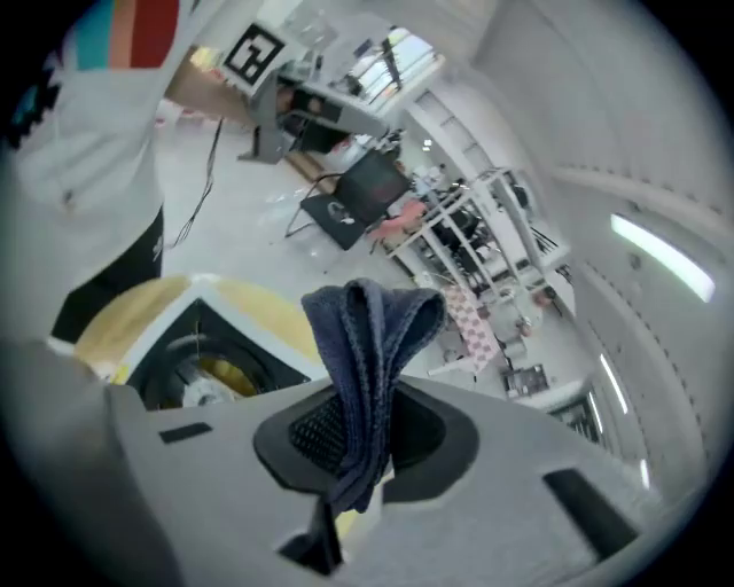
Input: What is the distance between the camera and pixel (458, 381) (metres)?
Output: 2.24
Input: From the camera's point of view, is pixel (458, 380) more than 0.9 metres away?
Output: yes
Input: Distance of pixel (307, 237) relative to pixel (428, 218) (metres)?
Output: 2.10
Input: Which is farther from the spot the photo was taken from, pixel (307, 237) or pixel (271, 228)?
Output: pixel (307, 237)
Input: Is pixel (383, 243) in front of pixel (419, 232), as seen from the camera?
Output: no
Input: depth from camera for pixel (428, 218)
[metres]
Output: 2.75
Input: Report the point-to-point distance between pixel (419, 232) and pixel (458, 381). [metres]
Output: 2.26
Input: How far is pixel (383, 243) located from pixel (458, 380) (metres)?
Output: 2.42
